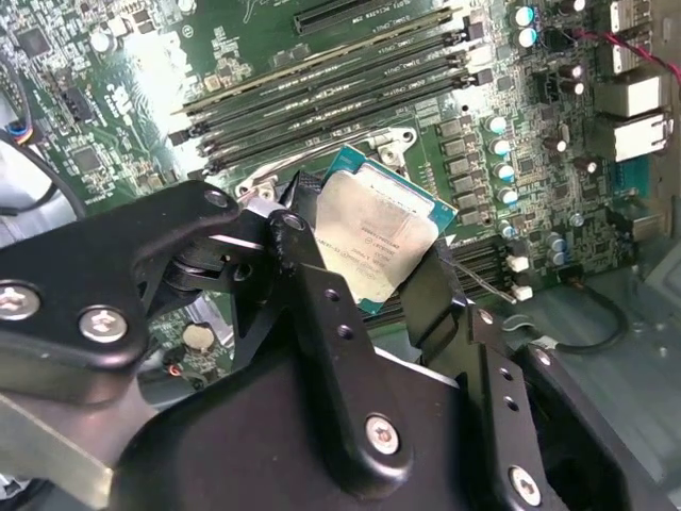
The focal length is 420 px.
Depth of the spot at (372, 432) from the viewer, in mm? About 64 mm.
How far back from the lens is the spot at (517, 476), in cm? About 7.0 cm.
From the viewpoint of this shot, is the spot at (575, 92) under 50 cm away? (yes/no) Yes.
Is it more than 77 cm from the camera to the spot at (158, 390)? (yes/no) No.
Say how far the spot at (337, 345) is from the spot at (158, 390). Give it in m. About 0.280 m.
